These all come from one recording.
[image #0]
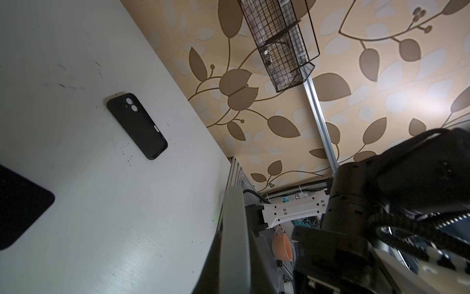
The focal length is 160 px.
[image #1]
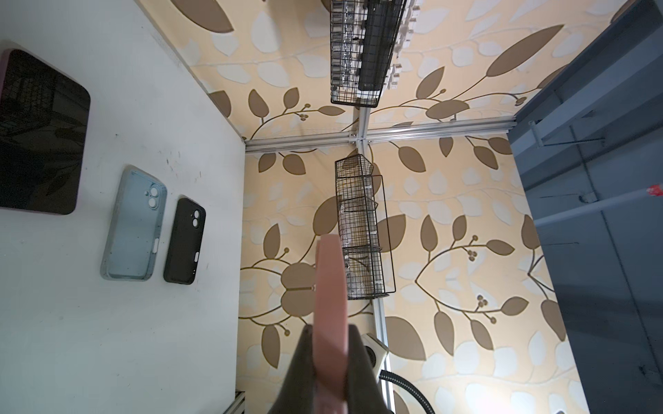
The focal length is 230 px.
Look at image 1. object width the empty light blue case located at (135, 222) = 3 in
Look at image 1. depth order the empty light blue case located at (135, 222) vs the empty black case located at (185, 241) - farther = the empty black case
